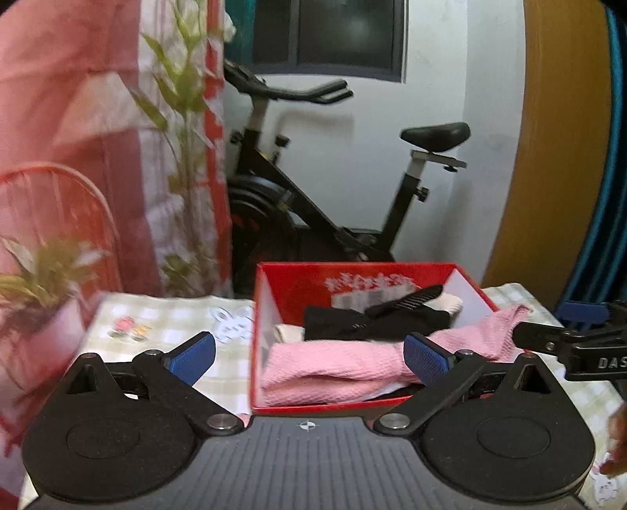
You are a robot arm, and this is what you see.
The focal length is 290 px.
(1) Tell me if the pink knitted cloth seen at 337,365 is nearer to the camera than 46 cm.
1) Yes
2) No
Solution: 1)
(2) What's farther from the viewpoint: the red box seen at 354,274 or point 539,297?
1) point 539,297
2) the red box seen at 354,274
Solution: 1)
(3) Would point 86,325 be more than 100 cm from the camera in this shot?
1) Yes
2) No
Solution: 2)
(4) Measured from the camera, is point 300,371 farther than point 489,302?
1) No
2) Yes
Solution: 1)
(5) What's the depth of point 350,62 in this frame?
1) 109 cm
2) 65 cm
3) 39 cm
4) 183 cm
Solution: 1)
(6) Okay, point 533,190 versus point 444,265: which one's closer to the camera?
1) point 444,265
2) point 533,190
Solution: 1)
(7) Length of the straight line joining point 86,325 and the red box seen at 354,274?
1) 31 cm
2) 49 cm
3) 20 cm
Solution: 2)
